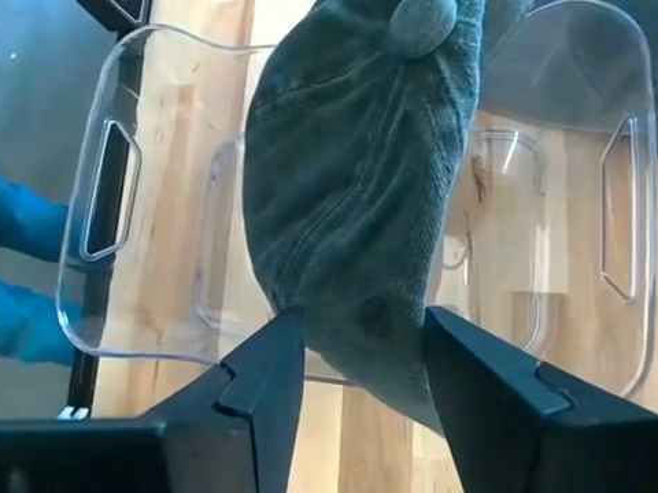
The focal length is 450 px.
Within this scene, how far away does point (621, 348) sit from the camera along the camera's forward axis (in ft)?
0.806

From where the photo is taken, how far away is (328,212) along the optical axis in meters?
0.126

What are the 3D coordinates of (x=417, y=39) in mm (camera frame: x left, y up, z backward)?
(-21, 50, -105)

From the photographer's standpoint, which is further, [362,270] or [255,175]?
[255,175]

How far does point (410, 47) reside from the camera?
0.107 m

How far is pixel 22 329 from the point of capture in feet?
2.754

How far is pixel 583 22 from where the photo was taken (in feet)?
0.615

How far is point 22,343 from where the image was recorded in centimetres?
85.0

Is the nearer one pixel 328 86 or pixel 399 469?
pixel 328 86

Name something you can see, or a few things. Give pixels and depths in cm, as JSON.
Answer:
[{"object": "grey fabric", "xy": [361, 218], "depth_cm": 11.6}, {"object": "bin", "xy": [100, 206], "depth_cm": 34.2}]

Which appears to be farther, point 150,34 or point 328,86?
point 150,34

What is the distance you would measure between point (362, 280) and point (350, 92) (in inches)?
2.06

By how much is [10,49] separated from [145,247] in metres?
1.766

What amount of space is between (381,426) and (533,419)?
0.733 ft

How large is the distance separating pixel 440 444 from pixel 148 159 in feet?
0.943

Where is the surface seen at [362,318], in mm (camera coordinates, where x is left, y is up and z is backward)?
(-9, -19, -115)

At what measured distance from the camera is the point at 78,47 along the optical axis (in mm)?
1495

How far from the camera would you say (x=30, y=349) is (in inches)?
34.12
